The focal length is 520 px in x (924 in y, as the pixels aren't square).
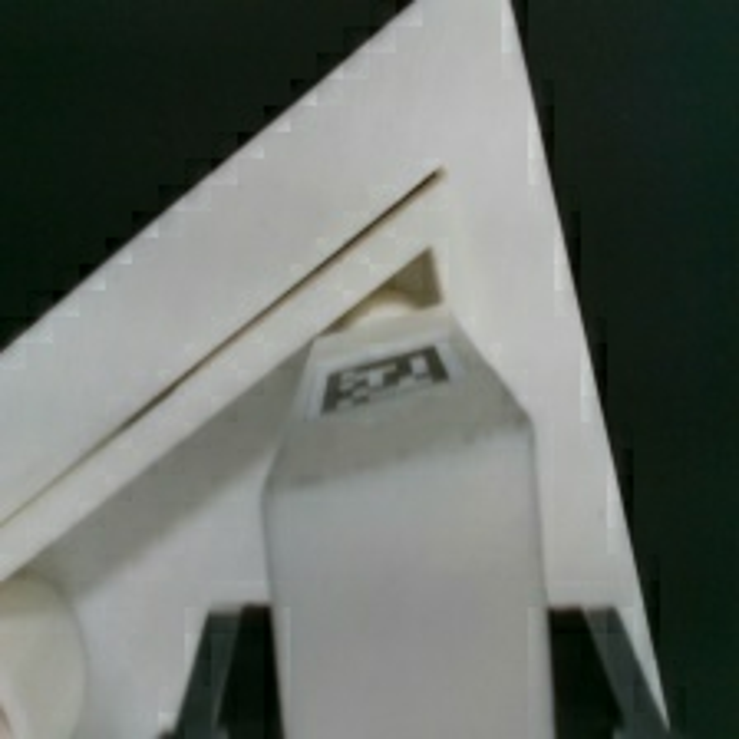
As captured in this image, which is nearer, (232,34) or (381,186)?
(381,186)

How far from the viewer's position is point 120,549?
15.3 cm

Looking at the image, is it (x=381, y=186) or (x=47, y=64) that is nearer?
(x=381, y=186)

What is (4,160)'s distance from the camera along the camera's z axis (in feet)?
0.470

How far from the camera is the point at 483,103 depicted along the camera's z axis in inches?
4.45

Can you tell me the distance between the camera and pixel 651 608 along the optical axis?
0.155 metres

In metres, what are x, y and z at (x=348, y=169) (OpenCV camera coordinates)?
(-0.006, -0.024, 0.115)

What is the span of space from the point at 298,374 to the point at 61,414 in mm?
57

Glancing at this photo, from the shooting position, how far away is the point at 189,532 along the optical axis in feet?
0.500

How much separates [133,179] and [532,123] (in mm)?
105

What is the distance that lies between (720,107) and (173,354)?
0.145 metres

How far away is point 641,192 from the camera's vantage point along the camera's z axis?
14.3cm

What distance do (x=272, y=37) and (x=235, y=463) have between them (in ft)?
0.220

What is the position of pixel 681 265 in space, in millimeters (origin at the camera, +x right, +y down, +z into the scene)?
(85, -15, 144)

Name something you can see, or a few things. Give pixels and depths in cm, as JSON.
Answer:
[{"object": "panel", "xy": [199, 364], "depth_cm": 12.1}, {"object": "leg", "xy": [397, 513], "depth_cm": 5.3}]

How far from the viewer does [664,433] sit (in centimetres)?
14.9

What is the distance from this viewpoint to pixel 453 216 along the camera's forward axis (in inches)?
4.55

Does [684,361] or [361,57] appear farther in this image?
[684,361]
